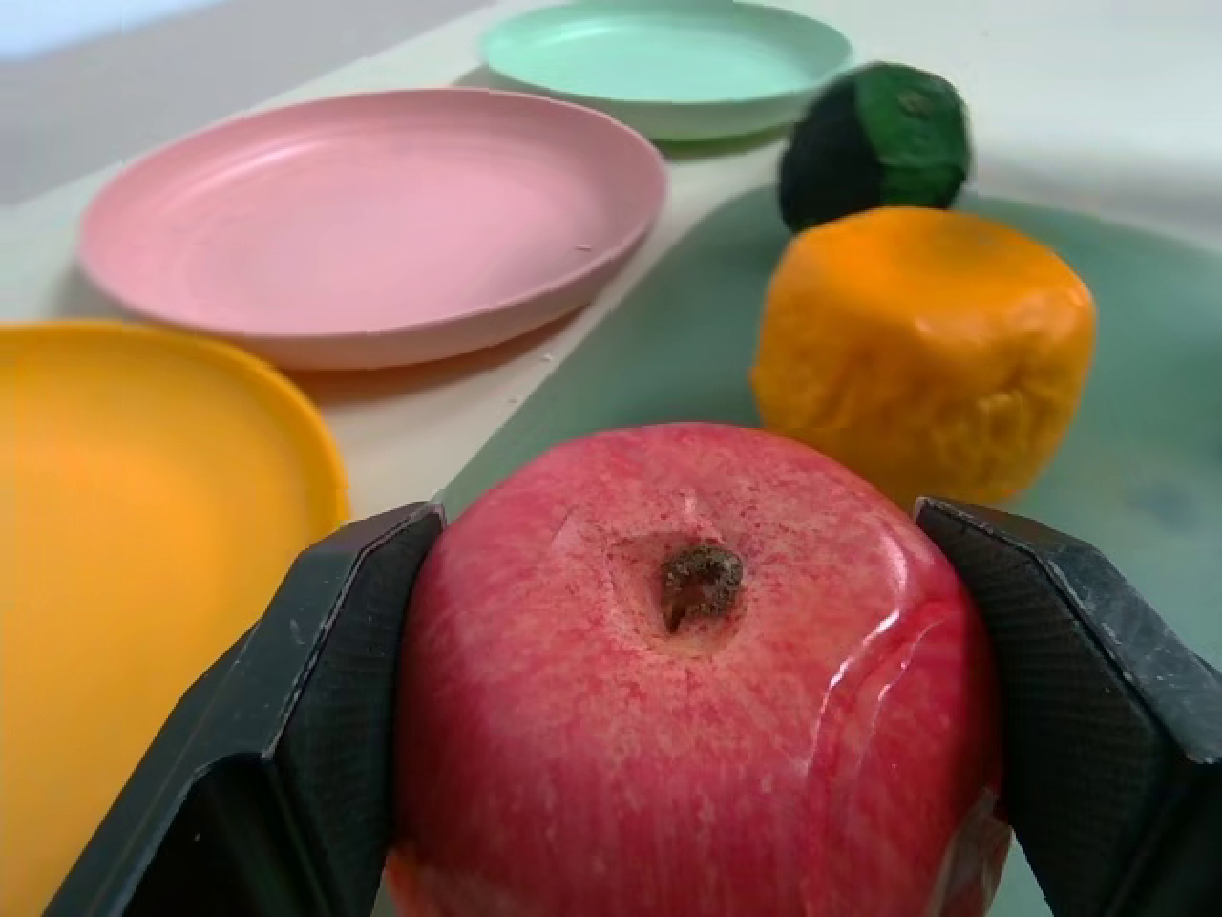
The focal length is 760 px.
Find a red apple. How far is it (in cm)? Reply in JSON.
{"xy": [697, 696], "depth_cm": 6.7}
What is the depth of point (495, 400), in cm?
21.4
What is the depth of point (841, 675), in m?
0.068
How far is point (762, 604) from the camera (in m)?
0.075
